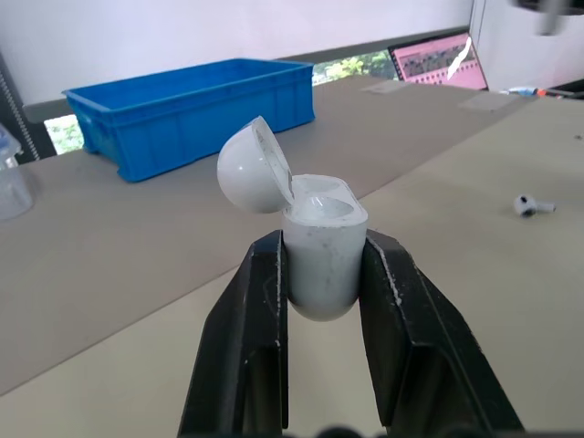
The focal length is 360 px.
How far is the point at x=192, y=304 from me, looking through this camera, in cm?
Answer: 23.3
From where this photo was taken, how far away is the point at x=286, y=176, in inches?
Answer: 3.3
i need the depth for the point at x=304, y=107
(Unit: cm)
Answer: 54.2
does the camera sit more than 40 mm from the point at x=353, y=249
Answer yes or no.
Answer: Yes
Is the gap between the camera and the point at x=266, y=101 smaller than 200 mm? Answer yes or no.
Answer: No
